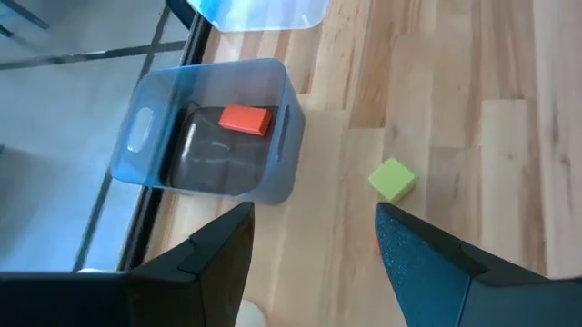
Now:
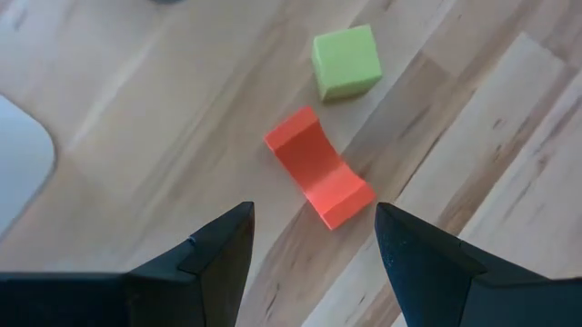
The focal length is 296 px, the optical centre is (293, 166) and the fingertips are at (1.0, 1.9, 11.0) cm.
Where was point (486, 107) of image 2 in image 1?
[495, 150]
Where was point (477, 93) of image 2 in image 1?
[483, 146]
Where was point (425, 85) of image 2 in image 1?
[447, 163]
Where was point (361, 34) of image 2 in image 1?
[391, 164]
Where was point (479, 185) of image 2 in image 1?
[532, 200]
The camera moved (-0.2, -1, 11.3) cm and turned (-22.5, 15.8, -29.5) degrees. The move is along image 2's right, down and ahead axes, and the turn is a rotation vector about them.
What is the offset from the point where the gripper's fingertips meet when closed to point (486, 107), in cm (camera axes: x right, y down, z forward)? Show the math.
In image 1: (495, 150)
Lens distortion: small
With the camera's turn undone = (495, 150) rotated by (22.5, -15.8, 29.5) degrees = (411, 117)
Parallax in x = 411 - 486 = -75 px
Pixels from centre = 411 - 293 = 118 px
Depth = (focal length * move right - pixels from centre * move ahead) / parallax = (296 * (-0.2) - 118 * 11.3) / (-75) = (-59.2 - 1333.4) / (-75) = -1392.6 / (-75) = 18.6 cm
Right of the camera = (x - centre x) * depth / focal length = (486 - 293) * 18.6 / 296 = 12.1 cm
Down from the camera = (y - centre y) * depth / focal length = (107 - 166) * 18.6 / 296 = -3.7 cm
Offset = (right, down, depth) - fingertips = (12.1, -3.7, 18.6) - (1.0, 1.9, 11.0) = (11.1, -5.6, 7.6) cm
If I closed now, would that point be between the fingertips? no
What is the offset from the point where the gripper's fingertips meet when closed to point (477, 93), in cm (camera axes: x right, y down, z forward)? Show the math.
In image 1: (483, 146)
Lens distortion: small
With the camera's turn undone = (483, 146) rotated by (22.5, -15.8, 29.5) degrees = (405, 109)
Parallax in x = 405 - 477 = -72 px
Pixels from centre = 405 - 293 = 112 px
Depth = (focal length * move right - pixels from centre * move ahead) / parallax = (296 * (-0.2) - 112 * 11.3) / (-72) = (-59.2 - 1265.6) / (-72) = -1324.8 / (-72) = 18.4 cm
Right of the camera ~ 11.6 cm
Down from the camera ~ -4.6 cm
Offset = (right, down, depth) - fingertips = (11.6, -4.6, 18.4) - (1.0, 1.9, 11.0) = (10.6, -6.5, 7.4) cm
If I closed now, would that point be between the fingertips? no
